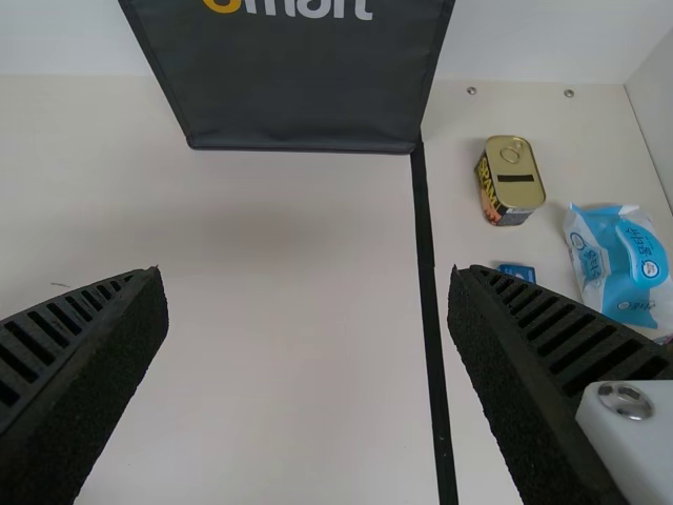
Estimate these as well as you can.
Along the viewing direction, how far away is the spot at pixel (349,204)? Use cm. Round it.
50 centimetres

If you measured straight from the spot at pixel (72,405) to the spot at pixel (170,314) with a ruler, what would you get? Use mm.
394 millimetres

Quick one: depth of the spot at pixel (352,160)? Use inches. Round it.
21 inches

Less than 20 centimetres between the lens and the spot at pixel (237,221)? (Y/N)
N

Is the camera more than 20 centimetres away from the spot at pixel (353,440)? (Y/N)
Y

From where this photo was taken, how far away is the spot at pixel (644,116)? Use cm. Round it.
56 centimetres

